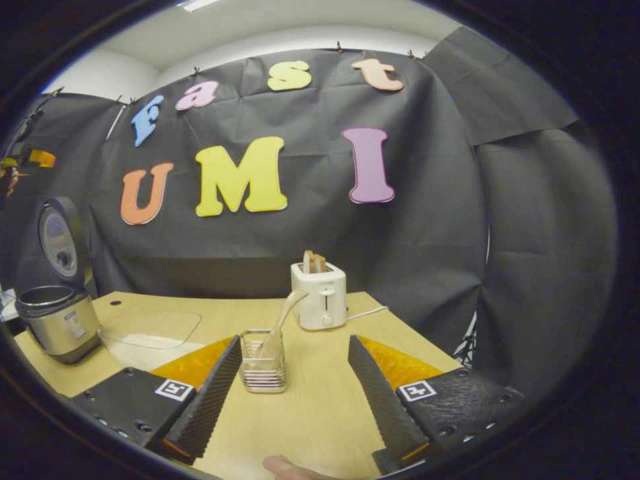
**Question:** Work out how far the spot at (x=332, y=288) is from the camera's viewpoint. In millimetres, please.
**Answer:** About 520 mm.

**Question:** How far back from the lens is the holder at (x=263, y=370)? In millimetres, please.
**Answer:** About 269 mm.

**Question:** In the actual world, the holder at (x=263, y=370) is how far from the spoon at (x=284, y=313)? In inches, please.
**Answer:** About 4.9 in.

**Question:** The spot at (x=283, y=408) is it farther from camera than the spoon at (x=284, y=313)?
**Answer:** No.

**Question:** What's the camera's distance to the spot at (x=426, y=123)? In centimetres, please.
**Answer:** About 69.0 cm.

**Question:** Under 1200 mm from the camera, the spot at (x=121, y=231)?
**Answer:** Yes.

